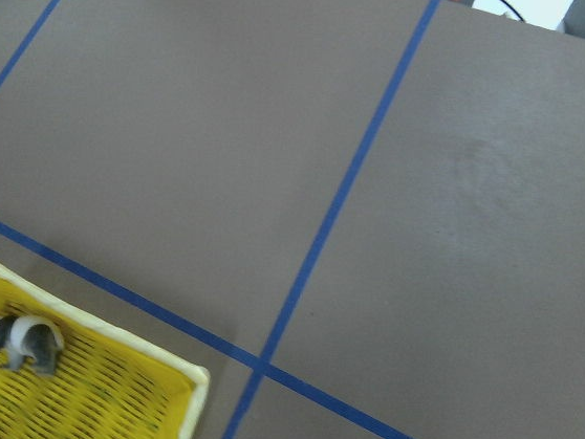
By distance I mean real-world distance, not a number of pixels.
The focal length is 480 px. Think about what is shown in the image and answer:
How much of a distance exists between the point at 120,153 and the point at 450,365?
361 mm

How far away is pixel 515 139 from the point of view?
435 millimetres

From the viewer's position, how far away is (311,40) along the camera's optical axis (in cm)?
49.4

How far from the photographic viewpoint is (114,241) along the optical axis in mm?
453

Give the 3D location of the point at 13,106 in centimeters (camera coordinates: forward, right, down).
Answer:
(51.5, -30.0, -12.2)

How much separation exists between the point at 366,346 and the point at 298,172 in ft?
0.547

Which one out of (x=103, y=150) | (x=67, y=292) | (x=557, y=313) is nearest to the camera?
(x=557, y=313)

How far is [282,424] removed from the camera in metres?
0.386

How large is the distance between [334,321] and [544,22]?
43.3 centimetres

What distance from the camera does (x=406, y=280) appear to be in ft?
1.344

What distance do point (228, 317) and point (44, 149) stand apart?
26.5 cm

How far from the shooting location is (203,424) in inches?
15.44

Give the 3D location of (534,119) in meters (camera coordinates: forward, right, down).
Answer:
(0.439, 0.219, -0.090)

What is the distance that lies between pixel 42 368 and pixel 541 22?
622 mm

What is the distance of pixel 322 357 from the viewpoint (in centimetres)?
39.9

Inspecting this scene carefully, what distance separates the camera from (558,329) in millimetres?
384

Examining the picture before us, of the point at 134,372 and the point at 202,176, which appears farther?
the point at 202,176

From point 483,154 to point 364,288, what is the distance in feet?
0.534

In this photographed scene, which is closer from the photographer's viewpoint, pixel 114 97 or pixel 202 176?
pixel 202 176

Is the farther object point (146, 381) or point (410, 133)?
point (410, 133)

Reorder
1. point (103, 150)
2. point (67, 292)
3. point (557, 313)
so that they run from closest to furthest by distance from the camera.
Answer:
point (557, 313) < point (67, 292) < point (103, 150)

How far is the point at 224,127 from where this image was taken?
1.560ft

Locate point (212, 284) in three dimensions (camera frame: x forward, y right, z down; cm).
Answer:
(42.9, -7.1, 5.8)
